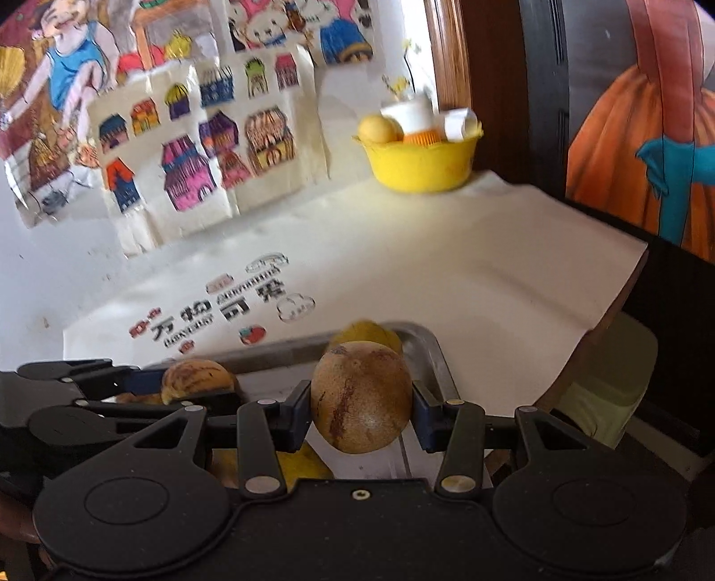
Need the farther of the spot at (542, 243) and the spot at (262, 441) from the camera.
Answer:
Farther: the spot at (542, 243)
i need the depth for the striped fruit seen at (196, 378)
Answer:
19.6 cm, roughly.
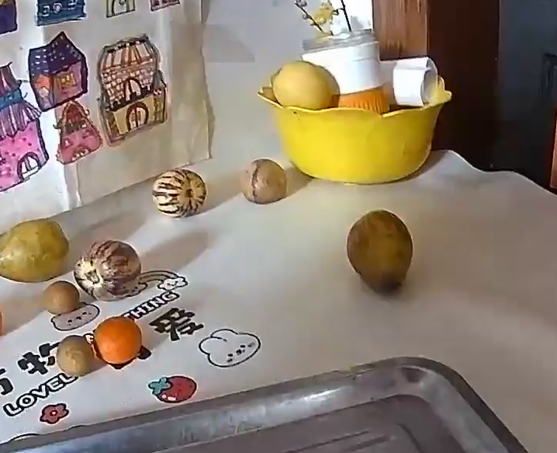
Need the farther of the spot at (232, 378) and the spot at (409, 315) from the camera.
Answer:
Farther: the spot at (409, 315)
i need the depth for the white printed cloth seen at (505, 264)
Answer:
47.7 cm, roughly.
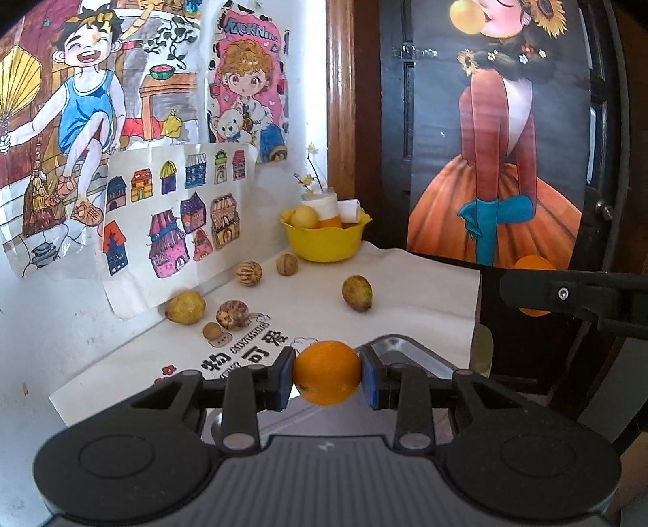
Need the farther of the yellow bowl seen at (324, 242) and the painted girl seen at (498, 170) from the camera.
Answer:
Farther: the painted girl
i need the depth for the spot at (437, 220)
Answer:
91.2 cm, roughly.
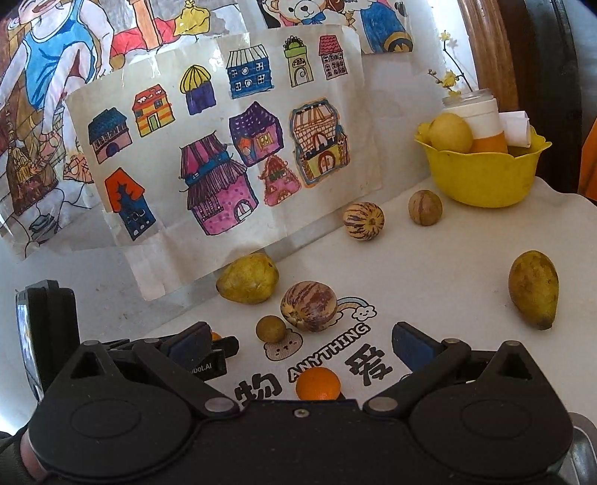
Need the farther of the spot at (232, 188) and the spot at (275, 376) from the camera.
Answer:
Farther: the spot at (232, 188)
i need the depth for the oval fruit seen at (534, 289)
Answer:
17.0 cm, roughly.
